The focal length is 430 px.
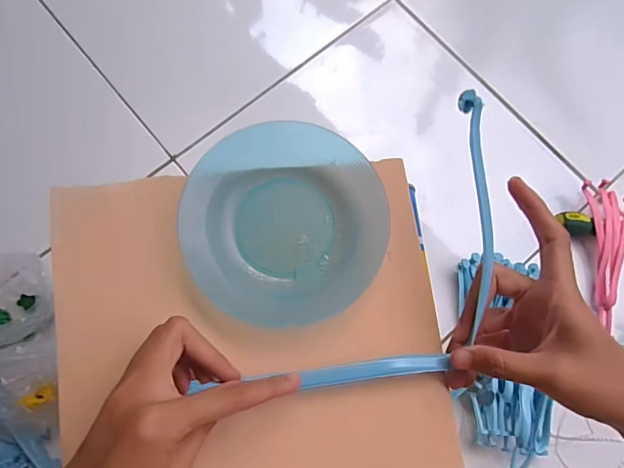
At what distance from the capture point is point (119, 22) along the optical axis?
72.0cm

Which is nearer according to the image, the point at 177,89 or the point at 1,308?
the point at 1,308

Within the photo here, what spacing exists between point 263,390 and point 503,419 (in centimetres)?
35.9

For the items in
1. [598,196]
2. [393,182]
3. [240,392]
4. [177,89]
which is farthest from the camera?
[177,89]

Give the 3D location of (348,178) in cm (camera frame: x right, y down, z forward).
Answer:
(2.4, -3.7, 28.2)

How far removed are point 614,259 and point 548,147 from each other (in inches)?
6.40

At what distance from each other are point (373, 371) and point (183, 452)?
0.120m

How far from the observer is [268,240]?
28.2 centimetres

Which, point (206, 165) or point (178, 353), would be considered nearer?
point (178, 353)

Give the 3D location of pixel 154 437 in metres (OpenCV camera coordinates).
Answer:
(-0.073, 0.094, 0.196)

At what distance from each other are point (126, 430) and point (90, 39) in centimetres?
70.4

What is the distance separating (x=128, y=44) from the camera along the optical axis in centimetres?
73.7

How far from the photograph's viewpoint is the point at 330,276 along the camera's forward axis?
282 mm

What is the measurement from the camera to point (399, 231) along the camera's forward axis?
290 millimetres

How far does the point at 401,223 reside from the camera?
292 millimetres

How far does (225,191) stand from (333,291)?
9.6cm

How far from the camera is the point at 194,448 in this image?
219 mm

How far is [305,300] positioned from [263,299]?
0.027 meters

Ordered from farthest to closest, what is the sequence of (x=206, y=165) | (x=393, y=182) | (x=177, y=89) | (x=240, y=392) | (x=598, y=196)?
(x=177, y=89) → (x=598, y=196) → (x=393, y=182) → (x=206, y=165) → (x=240, y=392)

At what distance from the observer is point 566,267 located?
24.3 centimetres

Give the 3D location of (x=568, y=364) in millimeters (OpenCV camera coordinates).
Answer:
(136, 70, 226)

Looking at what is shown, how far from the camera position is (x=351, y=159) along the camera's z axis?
0.280m

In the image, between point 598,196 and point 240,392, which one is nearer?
point 240,392
